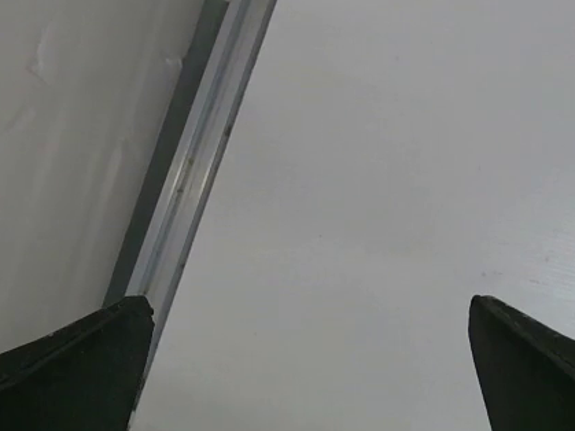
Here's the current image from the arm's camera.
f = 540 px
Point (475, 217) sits 13.4 inches from the camera.
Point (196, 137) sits 16.5 inches from the camera.
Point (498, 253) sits 13.1 inches from the camera.
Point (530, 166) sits 13.2 inches from the camera.
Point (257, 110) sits 15.8 inches from the camera.
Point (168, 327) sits 14.9 inches from the camera.
